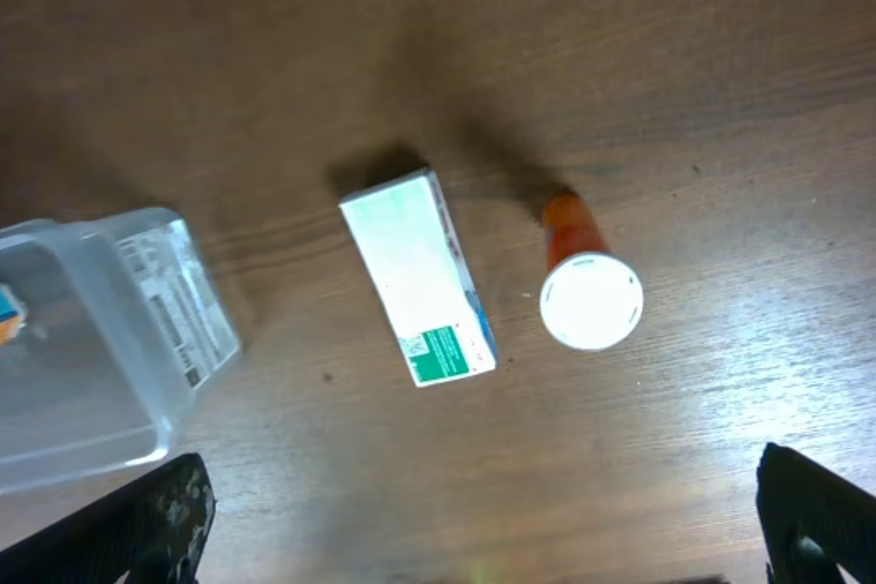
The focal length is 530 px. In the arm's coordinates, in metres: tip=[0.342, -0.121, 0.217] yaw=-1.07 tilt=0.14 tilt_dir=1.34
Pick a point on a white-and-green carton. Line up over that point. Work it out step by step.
White-and-green carton: at (398, 219)
Where the gripper would land: (506, 220)
Gap right in the image ≈ -0.058 m
Gap up in the image ≈ 0.004 m
Image right, in the arm's axes = (cos(yaw), sin(yaw)) = (cos(-1.07), sin(-1.07)) = (0.480, -0.877)
Image up, in the arm's axes = (-sin(yaw), cos(yaw)) = (0.877, 0.480)
Move = gap right × image right + gap up × image up = -0.058 × (0.480, -0.877) + 0.004 × (0.877, 0.480) = (-0.024, 0.053) m
New position = tip + move = (0.342, -0.121) + (-0.024, 0.053) = (0.318, -0.068) m
Distance to move = √((-0.024)² + 0.053²) = 0.058 m
Already lined up (within 0.02 m)? 0.058 ≥ 0.02, so no
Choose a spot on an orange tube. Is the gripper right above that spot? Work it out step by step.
Orange tube: at (571, 229)
Where the gripper would land: (506, 220)
Gap right in the image ≈ 0.031 m
Gap up in the image ≈ 0.013 m
Image right, in the arm's axes = (cos(yaw), sin(yaw)) = (cos(-1.07), sin(-1.07)) = (0.480, -0.877)
Image up, in the arm's axes = (-sin(yaw), cos(yaw)) = (0.877, 0.480)
Move = gap right × image right + gap up × image up = 0.031 × (0.480, -0.877) + 0.013 × (0.877, 0.480) = (0.026, -0.021) m
New position = tip + move = (0.342, -0.121) + (0.026, -0.021) = (0.368, -0.142) m
Distance to move = √(0.026² + (-0.021)²) = 0.033 m
Lined up (within 0.02 m)? 0.033 ≥ 0.02, so no
